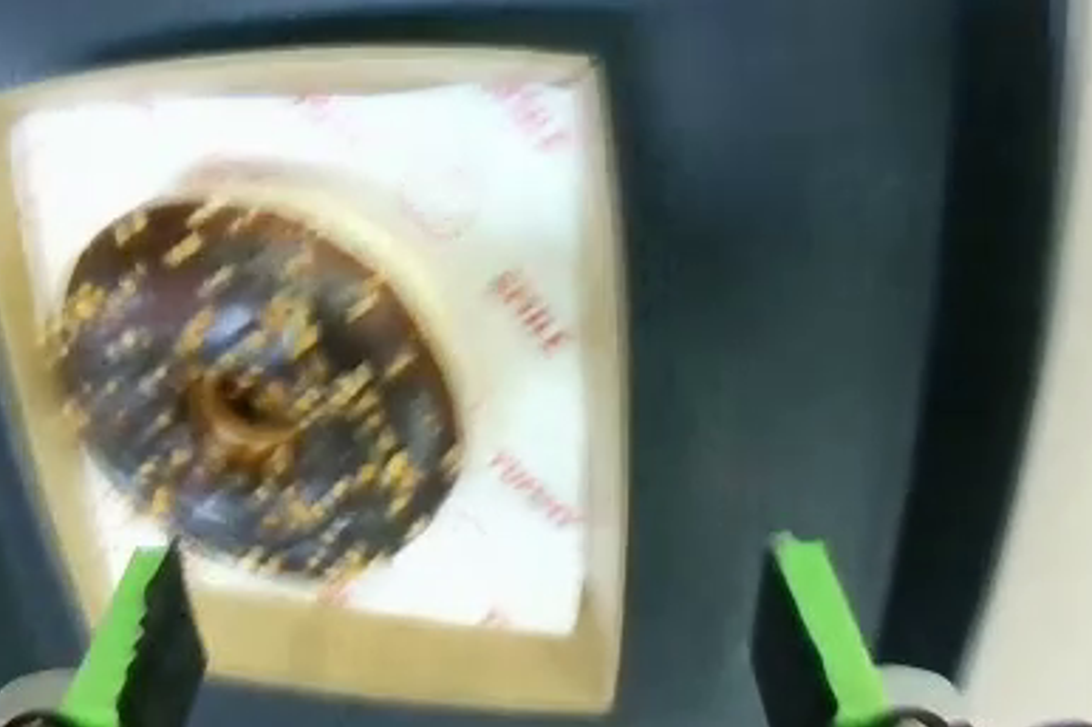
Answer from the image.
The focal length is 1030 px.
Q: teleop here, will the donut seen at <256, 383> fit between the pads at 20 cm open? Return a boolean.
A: True
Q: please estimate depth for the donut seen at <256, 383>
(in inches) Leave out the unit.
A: 7.9
